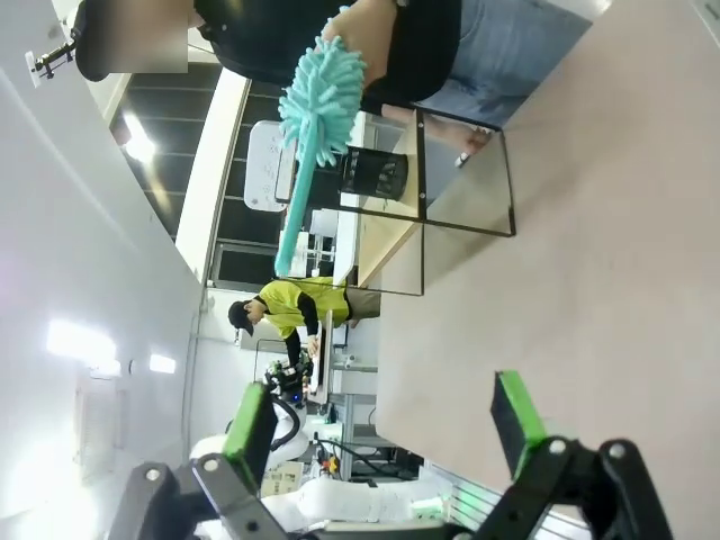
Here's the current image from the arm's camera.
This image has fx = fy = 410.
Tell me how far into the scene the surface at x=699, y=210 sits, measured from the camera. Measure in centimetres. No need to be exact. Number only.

27

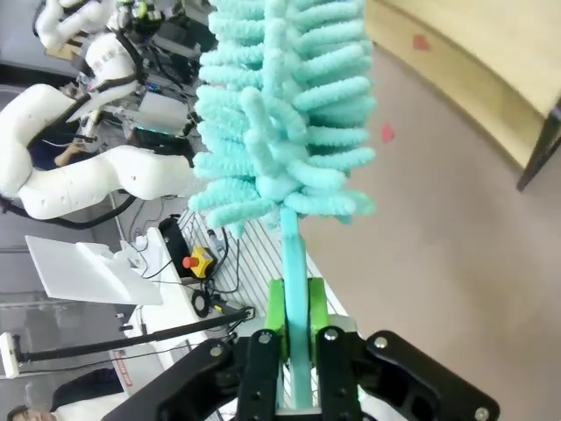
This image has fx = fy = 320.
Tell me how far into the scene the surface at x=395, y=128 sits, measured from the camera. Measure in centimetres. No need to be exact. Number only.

54

